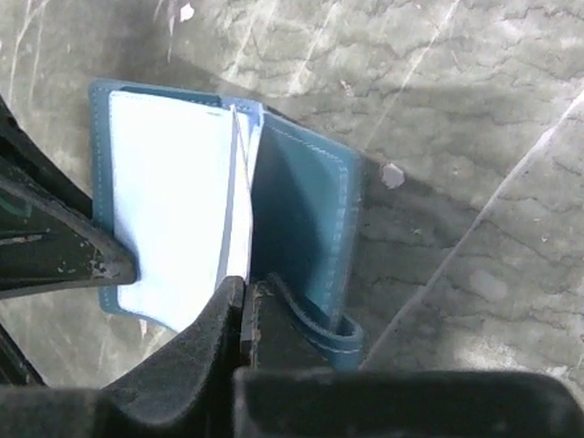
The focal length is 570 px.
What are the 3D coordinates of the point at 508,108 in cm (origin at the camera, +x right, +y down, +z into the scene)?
(5.2, -2.6, 13.9)

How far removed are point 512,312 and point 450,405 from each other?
122mm

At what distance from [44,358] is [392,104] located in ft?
1.04

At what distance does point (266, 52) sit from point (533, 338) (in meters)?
0.12

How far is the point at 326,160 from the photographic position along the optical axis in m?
0.13

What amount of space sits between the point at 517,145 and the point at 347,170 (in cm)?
4.3

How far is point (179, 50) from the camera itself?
22.7 cm

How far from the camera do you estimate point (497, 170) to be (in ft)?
0.47

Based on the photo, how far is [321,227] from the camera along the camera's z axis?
0.440ft

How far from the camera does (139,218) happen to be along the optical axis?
215 millimetres

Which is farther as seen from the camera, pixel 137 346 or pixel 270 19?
pixel 137 346

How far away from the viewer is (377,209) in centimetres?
16.9

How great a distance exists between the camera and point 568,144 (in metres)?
0.13

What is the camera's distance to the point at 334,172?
0.13m

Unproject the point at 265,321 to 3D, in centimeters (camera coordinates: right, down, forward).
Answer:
(-0.5, 1.9, 10.9)

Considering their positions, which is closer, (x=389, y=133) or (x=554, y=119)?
(x=554, y=119)

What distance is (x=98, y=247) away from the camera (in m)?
0.22

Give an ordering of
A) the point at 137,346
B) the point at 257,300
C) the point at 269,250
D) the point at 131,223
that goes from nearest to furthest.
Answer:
the point at 257,300 → the point at 269,250 → the point at 131,223 → the point at 137,346

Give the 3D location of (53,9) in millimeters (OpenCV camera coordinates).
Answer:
(-128, -112, 302)

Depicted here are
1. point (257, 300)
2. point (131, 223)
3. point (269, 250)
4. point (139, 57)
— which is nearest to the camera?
point (257, 300)

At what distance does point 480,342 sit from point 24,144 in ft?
0.64

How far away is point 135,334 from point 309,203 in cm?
18.1

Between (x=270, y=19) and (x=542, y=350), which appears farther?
(x=270, y=19)
